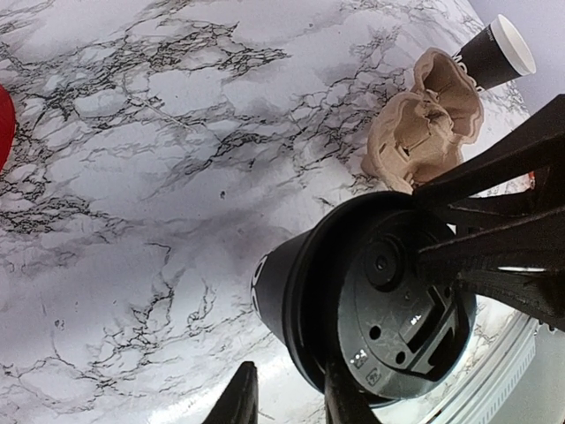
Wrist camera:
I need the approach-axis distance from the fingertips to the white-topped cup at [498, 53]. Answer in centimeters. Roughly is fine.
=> 26
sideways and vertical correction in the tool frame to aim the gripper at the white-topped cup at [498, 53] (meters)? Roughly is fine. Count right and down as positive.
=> 0.25, -0.16
